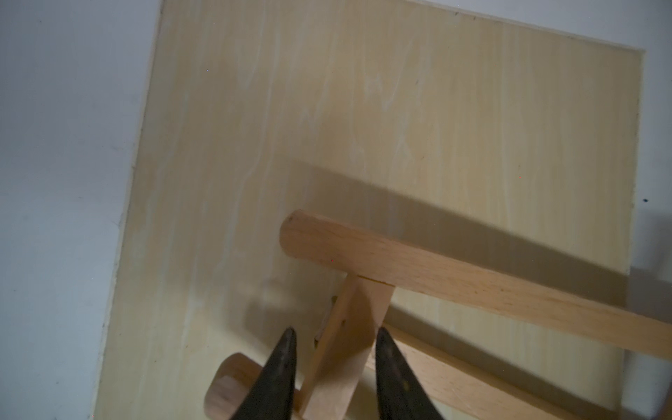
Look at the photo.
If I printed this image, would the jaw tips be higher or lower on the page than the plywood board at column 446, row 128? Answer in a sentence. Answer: In the image, the jaw tips appear lower than the plywood board at column 446, row 128.
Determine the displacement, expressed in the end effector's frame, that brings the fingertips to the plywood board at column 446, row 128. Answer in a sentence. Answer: Using the gripper's own axes, the move from the fingertips to the plywood board at column 446, row 128 is 6.7cm right, 6.3cm up and 8.2cm forward.
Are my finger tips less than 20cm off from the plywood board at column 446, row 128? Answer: yes
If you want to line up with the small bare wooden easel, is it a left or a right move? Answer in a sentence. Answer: Compared with the jaws, the small bare wooden easel is off to the right.
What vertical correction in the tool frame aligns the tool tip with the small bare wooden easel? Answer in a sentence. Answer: To line the gripper up with the small bare wooden easel in its own frame, it must move 4.3cm down.
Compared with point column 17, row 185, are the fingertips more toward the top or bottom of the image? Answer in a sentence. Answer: The fingertips are closer to the bottom edge than point column 17, row 185.
